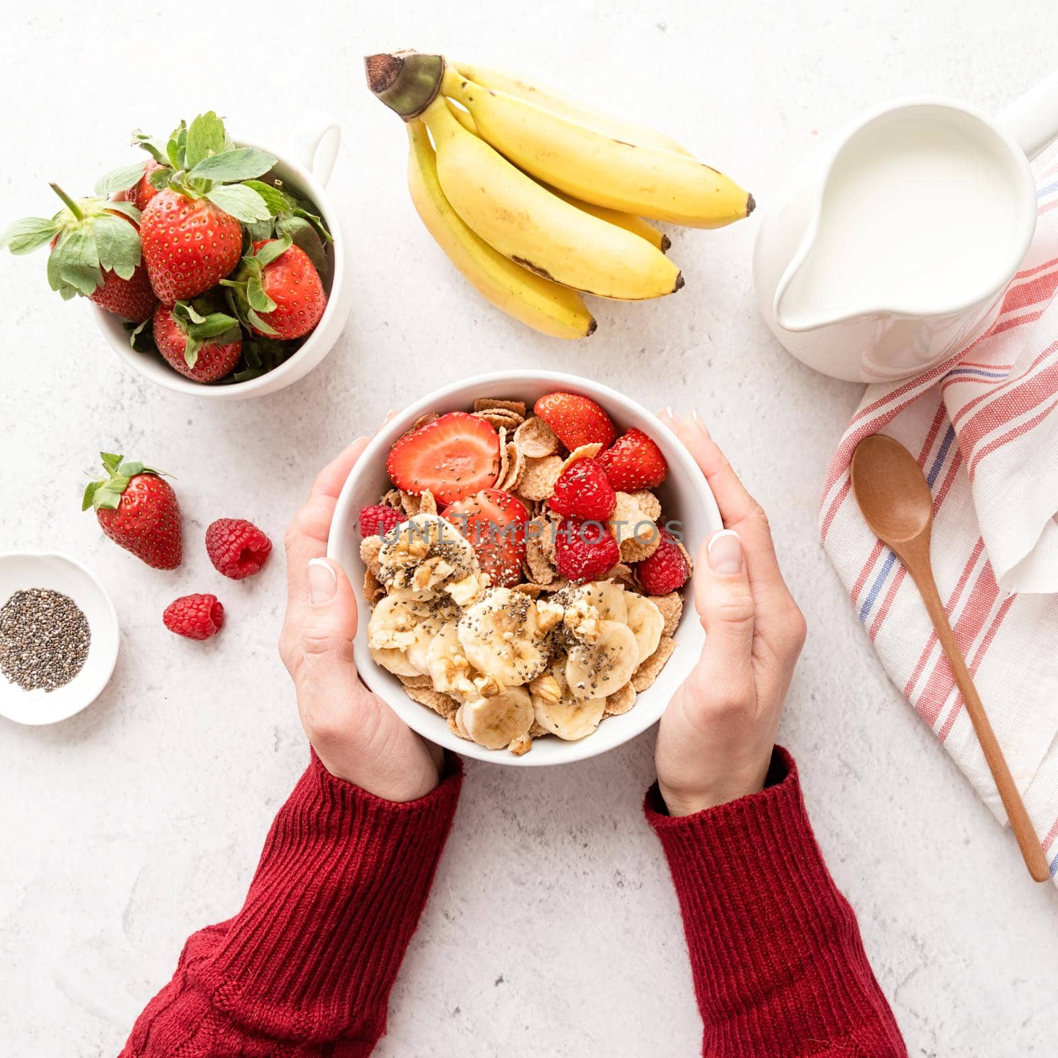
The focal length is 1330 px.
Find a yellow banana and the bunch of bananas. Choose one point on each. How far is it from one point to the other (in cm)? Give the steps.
Yellow banana: pixel (600, 162), depth: about 50.7 cm
Bunch of bananas: pixel (545, 188), depth: about 52.5 cm
Gap in the image plane: about 2.2 cm
Depth gap = 52.5 - 50.7 = 1.8 cm
Total distance = sqrt(gap in the image plane^2 + depth gap^2) = sqrt(2.2^2 + 1.8^2) = 2.8 cm
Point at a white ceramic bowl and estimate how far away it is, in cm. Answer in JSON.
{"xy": [673, 498], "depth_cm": 49.4}
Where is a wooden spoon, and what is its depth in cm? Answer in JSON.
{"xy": [911, 539], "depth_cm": 53.3}
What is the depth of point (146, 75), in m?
0.559
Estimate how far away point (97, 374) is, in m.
0.566
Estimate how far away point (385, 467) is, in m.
0.486
